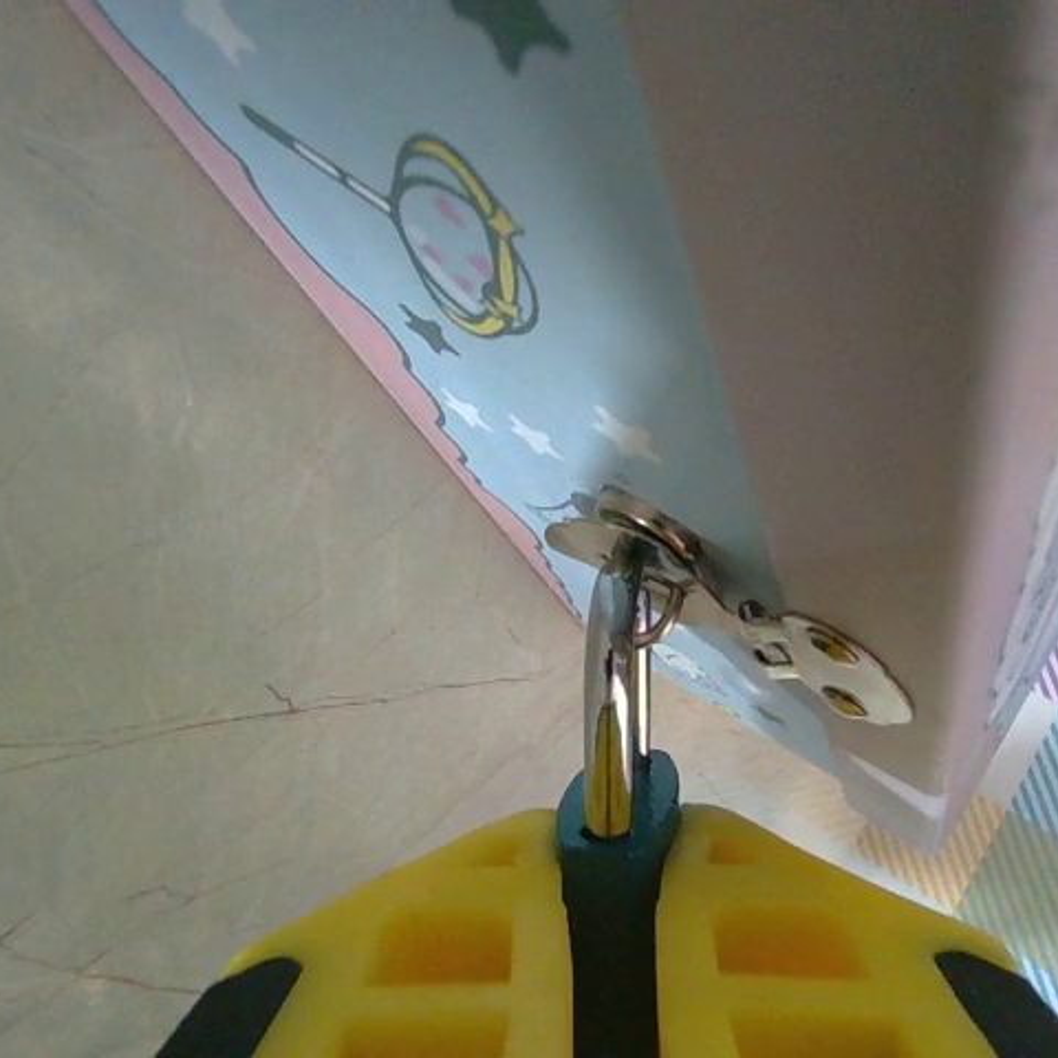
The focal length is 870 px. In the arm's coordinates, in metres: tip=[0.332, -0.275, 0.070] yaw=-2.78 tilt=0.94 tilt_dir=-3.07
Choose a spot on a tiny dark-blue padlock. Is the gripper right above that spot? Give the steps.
Tiny dark-blue padlock: pixel (649, 794)
Going straight down, the gripper lands at: (315, 655)
Error right in the picture ≈ 0.002 m
Error up in the picture ≈ 0.013 m, after correcting for the viewing angle (in raw pixels, the point is below the landing spot)
Picture right, in the arm's axes = (cos(yaw), sin(yaw)) = (cos(-2.78), sin(-2.78)) = (-0.935, -0.354)
Picture up, in the arm's axes = (-sin(yaw), cos(yaw)) = (0.354, -0.935)
Move = error right · picture right + error up · picture up = 0.002 · (-0.935, -0.354) + 0.013 · (0.354, -0.935) = (0.003, -0.013) m
Goal = tip + move = (0.332, -0.275) + (0.003, -0.013) = (0.335, -0.288) m
Length of the move = √(0.003² + (-0.013)²) = 0.013 m
Lined up (within 0.02 m)? 0.013 < 0.02, so yes
